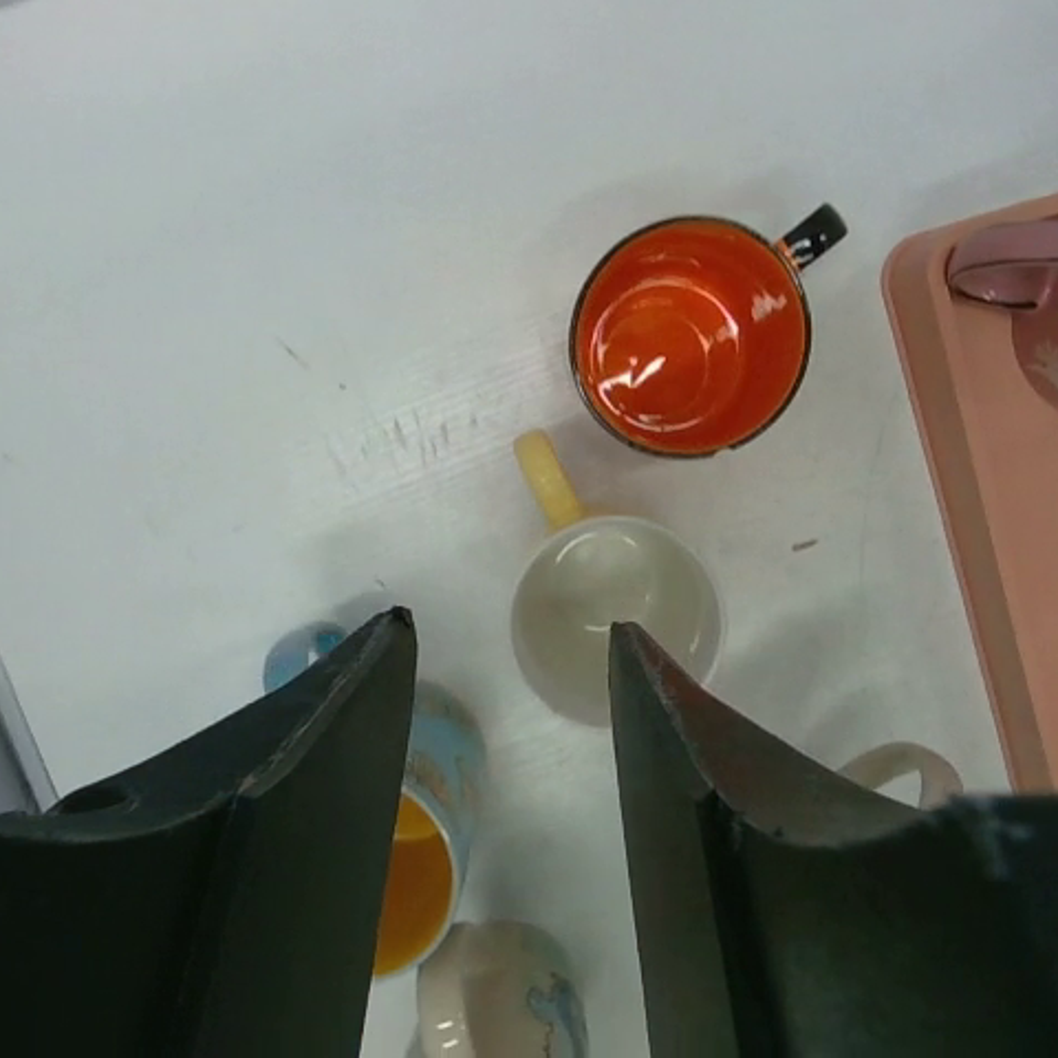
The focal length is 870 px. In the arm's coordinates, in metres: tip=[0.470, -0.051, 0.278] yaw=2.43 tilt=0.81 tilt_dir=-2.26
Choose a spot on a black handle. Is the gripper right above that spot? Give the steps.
Black handle: pixel (821, 230)
Spot straight below the gripper: (537, 551)
Gap right in the picture ~ 0.105 m
Gap up in the picture ~ 0.119 m
Picture right, in the arm's axes = (cos(yaw), sin(yaw)) = (cos(2.43), sin(2.43)) = (-0.757, 0.653)
Picture up, in the arm's axes = (-sin(yaw), cos(yaw)) = (-0.653, -0.757)
Move = gap right * picture right + gap up * picture up = 0.105 * (-0.757, 0.653) + 0.119 * (-0.653, -0.757) = (-0.157, -0.022) m
Target = tip + move = (0.470, -0.051) + (-0.157, -0.022) = (0.313, -0.073) m
Distance to move = sqrt((-0.157)**2 + (-0.022)**2) = 0.159 m
Lined up (within 0.02 m)? 0.159 >= 0.02, so no
